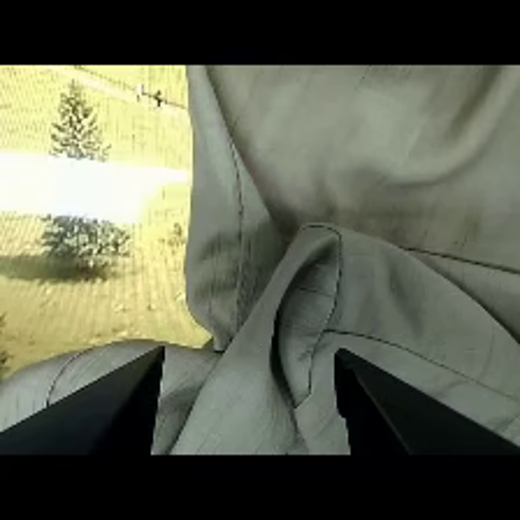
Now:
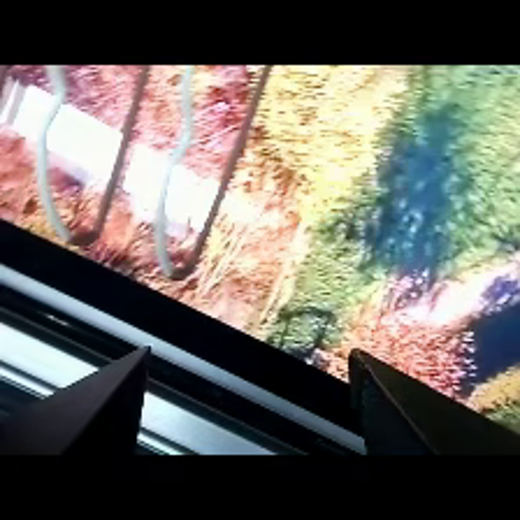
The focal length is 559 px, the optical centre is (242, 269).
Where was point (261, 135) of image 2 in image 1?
out of view
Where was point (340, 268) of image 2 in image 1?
out of view
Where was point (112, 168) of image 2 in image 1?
out of view
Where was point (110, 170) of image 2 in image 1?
out of view
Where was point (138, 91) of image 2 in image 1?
out of view
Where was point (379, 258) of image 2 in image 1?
out of view
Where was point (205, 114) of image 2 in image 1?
out of view
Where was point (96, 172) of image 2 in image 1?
out of view
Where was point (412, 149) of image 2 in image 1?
out of view
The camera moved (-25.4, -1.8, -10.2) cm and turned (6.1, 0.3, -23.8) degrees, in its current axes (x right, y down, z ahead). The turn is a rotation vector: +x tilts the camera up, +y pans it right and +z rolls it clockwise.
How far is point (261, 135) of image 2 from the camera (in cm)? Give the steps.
Same point in image 1: out of view, so can't triangulate
Depth by eye ≈ 36.7 cm
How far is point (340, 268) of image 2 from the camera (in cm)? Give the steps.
Same point in image 1: out of view, so can't triangulate
Depth by eye ≈ 38.2 cm
